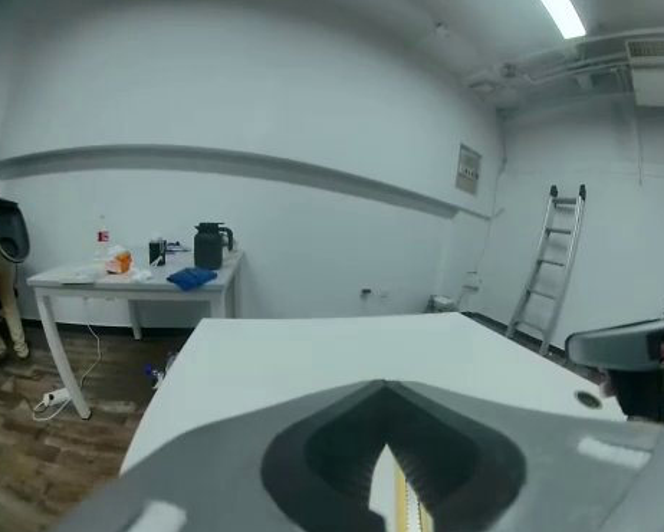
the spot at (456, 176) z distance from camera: 1.9 m
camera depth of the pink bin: can't see any pink bin
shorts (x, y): not in the image
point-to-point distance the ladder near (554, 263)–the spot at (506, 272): 0.6 m
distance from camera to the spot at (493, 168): 2.1 m
